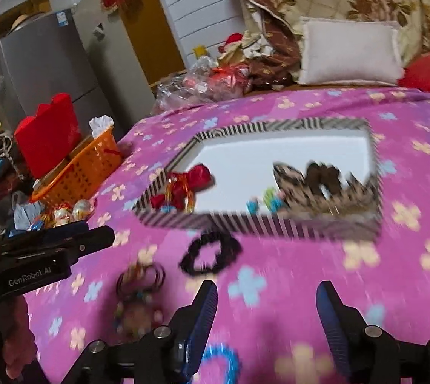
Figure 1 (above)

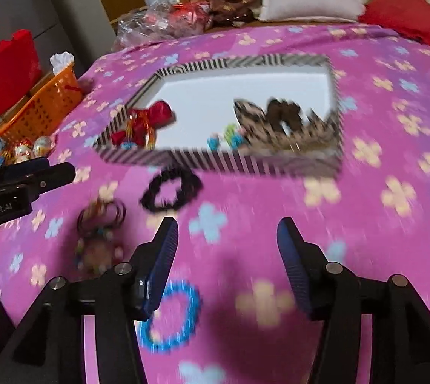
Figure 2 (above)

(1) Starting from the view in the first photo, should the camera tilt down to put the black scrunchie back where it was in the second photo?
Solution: yes
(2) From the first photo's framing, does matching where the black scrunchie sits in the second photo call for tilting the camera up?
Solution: no
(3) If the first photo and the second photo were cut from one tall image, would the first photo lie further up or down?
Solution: up
